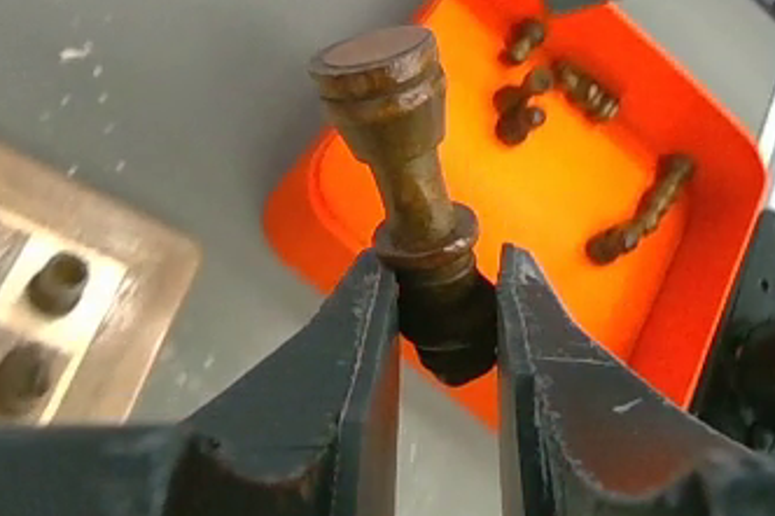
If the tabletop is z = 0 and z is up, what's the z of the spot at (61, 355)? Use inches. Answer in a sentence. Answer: The spot at (61, 355) is 1.0 inches above the tabletop.
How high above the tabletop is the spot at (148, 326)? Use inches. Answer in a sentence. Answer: Relative to the tabletop, the height of the spot at (148, 326) is 0.9 inches.
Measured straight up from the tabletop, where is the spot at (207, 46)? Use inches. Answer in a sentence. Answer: Relative to the tabletop, the height of the spot at (207, 46) is 0.0 inches.
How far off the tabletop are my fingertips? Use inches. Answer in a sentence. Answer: The fingertips are 8.6 inches off the tabletop.
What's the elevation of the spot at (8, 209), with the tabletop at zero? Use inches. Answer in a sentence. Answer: The spot at (8, 209) is 1.0 inches above the tabletop.
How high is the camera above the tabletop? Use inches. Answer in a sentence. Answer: The lens's height over the tabletop is 13.6 inches.
